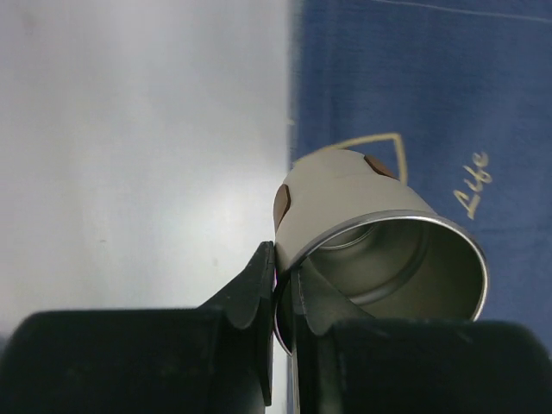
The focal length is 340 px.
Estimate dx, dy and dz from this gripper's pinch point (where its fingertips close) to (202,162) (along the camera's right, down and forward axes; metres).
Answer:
(-0.057, -0.052, 0.093)

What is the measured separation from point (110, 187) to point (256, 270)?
0.573ft

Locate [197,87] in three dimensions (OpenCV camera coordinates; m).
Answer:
(-0.055, -0.080, 0.224)

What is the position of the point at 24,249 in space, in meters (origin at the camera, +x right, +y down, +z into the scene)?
(-0.186, 0.031, 0.242)

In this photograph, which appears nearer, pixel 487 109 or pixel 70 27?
pixel 70 27

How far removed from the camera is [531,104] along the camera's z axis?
0.883 ft

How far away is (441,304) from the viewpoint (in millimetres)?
142

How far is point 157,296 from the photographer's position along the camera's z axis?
276mm

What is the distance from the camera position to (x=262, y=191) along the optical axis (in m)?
0.26

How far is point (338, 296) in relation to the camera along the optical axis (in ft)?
0.28

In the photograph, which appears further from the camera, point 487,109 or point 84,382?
point 487,109

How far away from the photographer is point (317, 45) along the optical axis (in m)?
0.22

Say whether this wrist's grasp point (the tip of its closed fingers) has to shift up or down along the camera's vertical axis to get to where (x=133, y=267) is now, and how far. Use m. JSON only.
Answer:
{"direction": "down", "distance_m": 0.028}

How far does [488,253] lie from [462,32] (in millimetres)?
200

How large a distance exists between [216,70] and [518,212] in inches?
11.51

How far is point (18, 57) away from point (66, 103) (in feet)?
0.11

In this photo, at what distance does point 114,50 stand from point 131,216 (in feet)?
0.37

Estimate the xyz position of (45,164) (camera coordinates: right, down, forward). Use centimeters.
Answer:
(-15.8, -2.9, 22.3)

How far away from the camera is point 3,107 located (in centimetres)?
20.7

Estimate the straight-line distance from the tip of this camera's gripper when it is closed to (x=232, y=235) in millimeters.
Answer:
125

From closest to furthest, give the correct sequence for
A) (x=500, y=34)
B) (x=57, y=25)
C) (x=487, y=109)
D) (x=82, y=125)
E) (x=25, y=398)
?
(x=25, y=398) → (x=57, y=25) → (x=82, y=125) → (x=500, y=34) → (x=487, y=109)

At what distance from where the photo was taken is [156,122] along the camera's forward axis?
0.23m

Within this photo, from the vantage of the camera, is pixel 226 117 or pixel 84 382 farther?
pixel 226 117

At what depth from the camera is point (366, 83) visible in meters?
0.24

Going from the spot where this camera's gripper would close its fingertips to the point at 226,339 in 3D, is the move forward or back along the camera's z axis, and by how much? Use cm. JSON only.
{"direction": "back", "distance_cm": 11.2}

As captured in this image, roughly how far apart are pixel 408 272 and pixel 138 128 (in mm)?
190

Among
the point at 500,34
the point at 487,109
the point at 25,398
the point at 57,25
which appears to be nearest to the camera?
the point at 25,398
